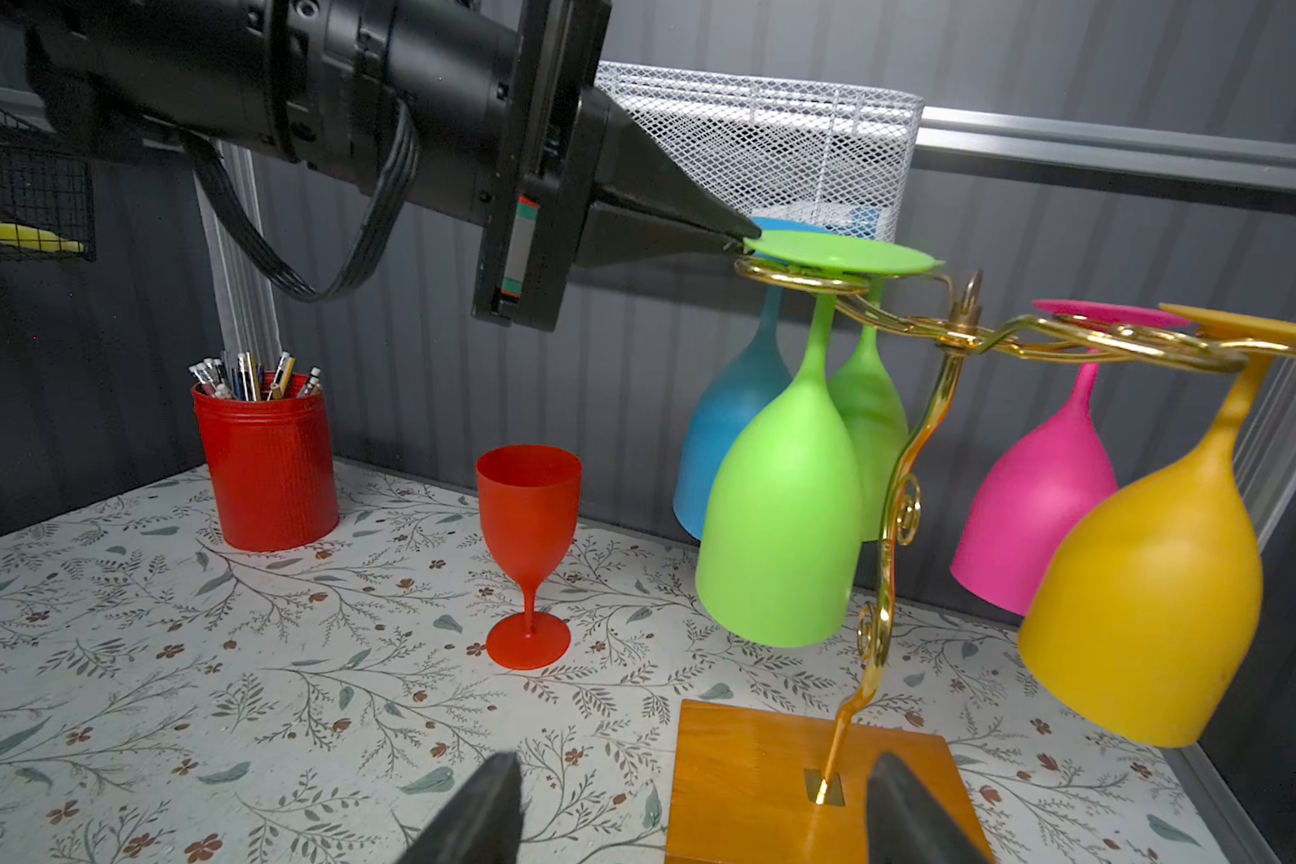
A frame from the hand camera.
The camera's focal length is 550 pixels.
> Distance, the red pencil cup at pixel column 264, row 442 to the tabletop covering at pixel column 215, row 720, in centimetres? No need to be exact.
about 25 cm
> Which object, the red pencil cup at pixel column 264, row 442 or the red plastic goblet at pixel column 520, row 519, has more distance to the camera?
the red pencil cup
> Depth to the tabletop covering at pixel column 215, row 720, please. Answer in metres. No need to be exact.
about 0.40 m
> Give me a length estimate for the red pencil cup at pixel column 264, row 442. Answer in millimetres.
about 151 mm
